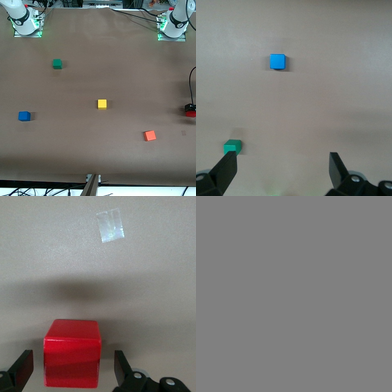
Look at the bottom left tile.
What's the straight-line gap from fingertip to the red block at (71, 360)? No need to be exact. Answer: 3 centimetres
